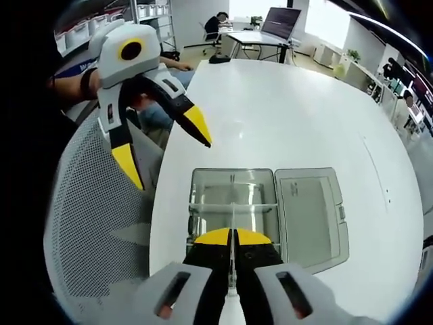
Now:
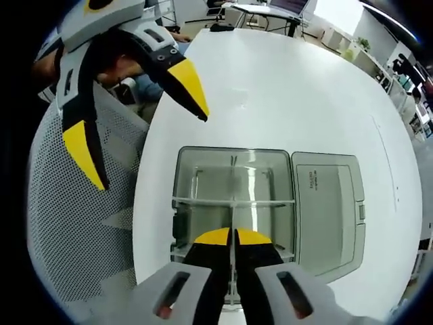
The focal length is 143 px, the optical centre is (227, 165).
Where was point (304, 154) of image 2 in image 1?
[286, 170]
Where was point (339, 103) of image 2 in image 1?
[324, 123]
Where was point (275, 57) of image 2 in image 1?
[267, 86]
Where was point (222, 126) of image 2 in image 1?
[223, 152]
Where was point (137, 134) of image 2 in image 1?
[154, 157]
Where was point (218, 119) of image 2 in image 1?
[219, 145]
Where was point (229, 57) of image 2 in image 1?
[228, 89]
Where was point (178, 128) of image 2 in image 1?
[188, 154]
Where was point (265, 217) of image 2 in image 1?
[260, 221]
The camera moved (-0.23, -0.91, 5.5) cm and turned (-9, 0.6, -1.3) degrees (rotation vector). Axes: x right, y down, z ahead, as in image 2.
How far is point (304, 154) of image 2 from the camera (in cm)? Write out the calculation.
Same point in image 1: (286, 170)
Lens distortion: too large to triangulate
Depth by eye ≈ 14.8 cm
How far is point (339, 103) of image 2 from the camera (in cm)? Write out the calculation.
Same point in image 1: (324, 123)
Lens distortion: too large to triangulate
Depth by eye ≈ 24.7 cm
